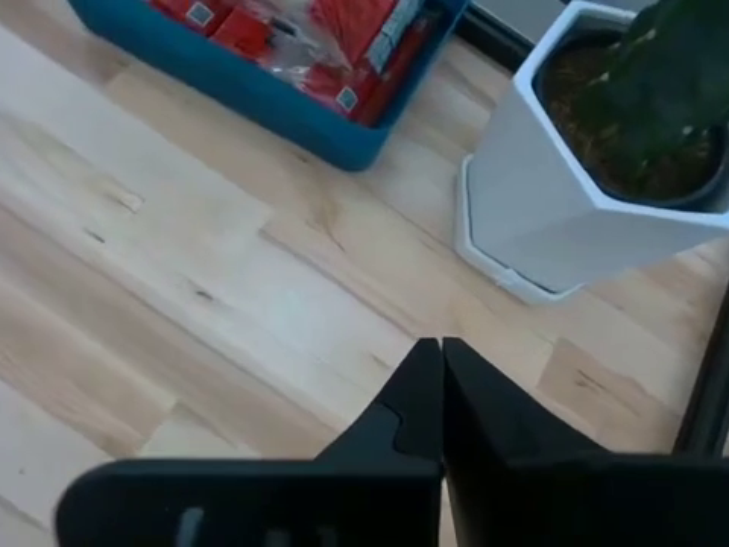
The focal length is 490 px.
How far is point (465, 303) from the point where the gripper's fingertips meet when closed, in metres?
0.226

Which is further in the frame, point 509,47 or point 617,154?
point 509,47

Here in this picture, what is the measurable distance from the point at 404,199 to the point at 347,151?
5.7cm

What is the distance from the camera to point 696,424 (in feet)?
1.042

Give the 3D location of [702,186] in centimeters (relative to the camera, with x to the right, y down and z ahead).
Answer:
(17.0, -4.4, 23.8)

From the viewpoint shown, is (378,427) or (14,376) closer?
(378,427)

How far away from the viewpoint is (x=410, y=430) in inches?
2.54

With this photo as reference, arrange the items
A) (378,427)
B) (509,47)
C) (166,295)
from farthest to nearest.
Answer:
1. (509,47)
2. (166,295)
3. (378,427)

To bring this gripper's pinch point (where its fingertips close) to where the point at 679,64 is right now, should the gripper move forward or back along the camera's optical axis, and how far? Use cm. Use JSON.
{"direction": "forward", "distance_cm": 9.0}

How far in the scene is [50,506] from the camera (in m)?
0.259

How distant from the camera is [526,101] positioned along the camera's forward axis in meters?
0.229

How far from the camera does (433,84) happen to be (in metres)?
0.398

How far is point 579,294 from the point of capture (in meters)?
0.348

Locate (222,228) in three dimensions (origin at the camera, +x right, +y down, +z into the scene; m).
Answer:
(-0.093, -0.029, 0.328)

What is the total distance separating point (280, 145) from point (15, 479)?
9.92 inches

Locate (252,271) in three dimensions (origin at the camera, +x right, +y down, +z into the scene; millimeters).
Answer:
(-72, -1, 321)

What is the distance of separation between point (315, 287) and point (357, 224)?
55mm

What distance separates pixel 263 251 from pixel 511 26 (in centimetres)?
28.2

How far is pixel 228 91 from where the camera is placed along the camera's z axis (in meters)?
0.339

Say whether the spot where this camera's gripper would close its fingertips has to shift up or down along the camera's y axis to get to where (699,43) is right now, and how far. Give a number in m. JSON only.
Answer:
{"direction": "up", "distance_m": 0.112}

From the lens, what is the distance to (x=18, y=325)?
289 mm

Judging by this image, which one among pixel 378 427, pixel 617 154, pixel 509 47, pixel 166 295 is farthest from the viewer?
pixel 509 47

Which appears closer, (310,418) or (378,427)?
(378,427)

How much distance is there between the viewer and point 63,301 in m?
0.298

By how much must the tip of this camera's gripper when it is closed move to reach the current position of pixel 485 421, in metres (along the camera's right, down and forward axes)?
(0.001, 0.001, -0.042)

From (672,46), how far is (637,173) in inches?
2.46

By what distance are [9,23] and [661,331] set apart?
1.682 feet
